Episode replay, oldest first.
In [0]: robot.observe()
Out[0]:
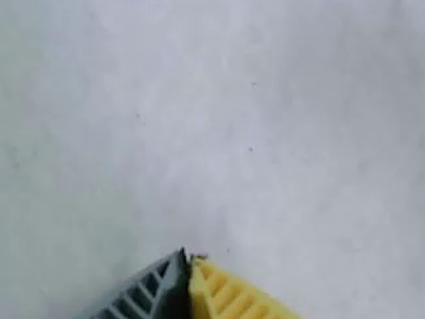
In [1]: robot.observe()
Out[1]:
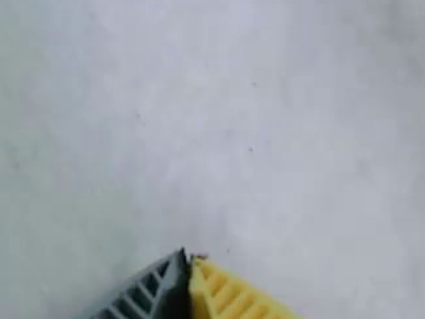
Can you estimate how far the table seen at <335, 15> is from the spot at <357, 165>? 4.2 centimetres
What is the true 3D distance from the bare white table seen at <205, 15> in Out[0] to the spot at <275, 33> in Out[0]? 2.1 centimetres
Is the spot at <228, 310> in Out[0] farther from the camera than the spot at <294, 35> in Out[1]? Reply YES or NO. NO
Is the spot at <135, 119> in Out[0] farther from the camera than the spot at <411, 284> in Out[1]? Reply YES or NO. YES
